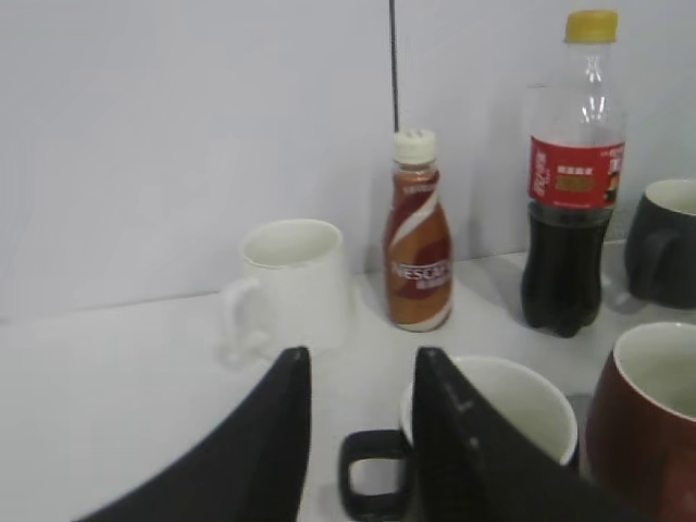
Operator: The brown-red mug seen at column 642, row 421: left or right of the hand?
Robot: Right.
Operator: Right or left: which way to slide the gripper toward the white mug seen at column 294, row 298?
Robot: Left.
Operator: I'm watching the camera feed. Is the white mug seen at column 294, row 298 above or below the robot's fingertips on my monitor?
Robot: Above.
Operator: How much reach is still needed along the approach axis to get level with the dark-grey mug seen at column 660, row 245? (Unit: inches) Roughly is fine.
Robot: 11 in.
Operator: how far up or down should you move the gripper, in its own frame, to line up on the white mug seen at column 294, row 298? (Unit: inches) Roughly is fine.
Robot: 4 in down.
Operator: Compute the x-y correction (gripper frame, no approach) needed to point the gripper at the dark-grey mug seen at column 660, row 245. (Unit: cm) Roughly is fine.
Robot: 23 cm to the right, 8 cm down.
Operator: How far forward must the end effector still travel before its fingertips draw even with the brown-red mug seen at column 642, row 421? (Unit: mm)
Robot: 108 mm.
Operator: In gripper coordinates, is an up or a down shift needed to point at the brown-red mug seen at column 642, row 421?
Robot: Down.
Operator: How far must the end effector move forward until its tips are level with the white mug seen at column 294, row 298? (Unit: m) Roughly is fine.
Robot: 0.25 m.
